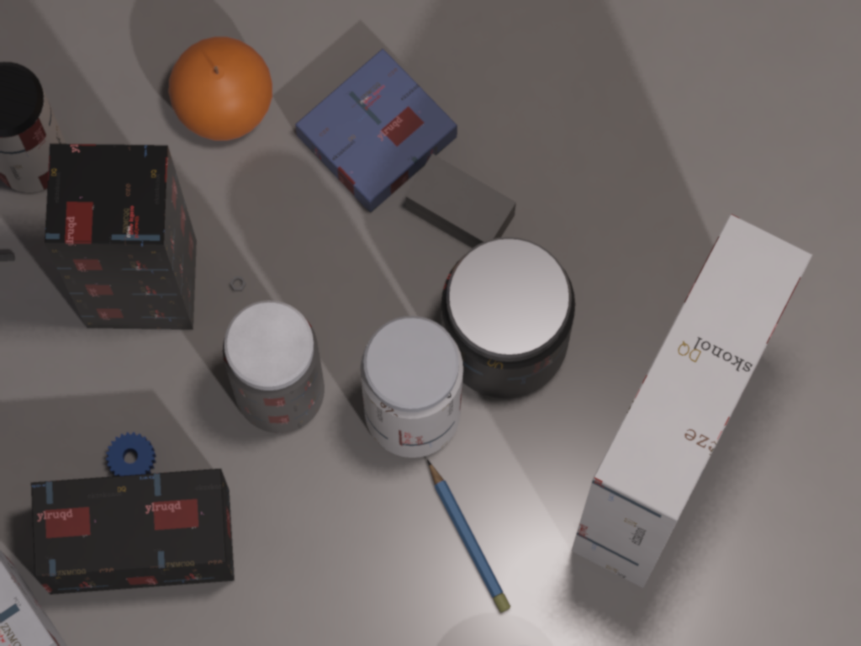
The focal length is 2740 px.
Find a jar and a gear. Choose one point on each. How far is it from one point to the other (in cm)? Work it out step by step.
Jar: at (274, 366), depth ~ 176.0 cm
Gear: at (126, 447), depth ~ 187.8 cm
Gap across the image ~ 12.3 cm
Depth gap = 187.8 - 176.0 = 11.8 cm
Total distance = sqrt(gap across the image**2 + depth gap**2) = sqrt(12.3**2 + 11.8**2) = 17.0 cm
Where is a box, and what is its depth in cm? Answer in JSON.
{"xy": [121, 235], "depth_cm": 170.1}
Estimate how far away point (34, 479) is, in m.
1.89
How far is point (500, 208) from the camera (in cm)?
189.9
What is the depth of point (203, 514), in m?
1.80
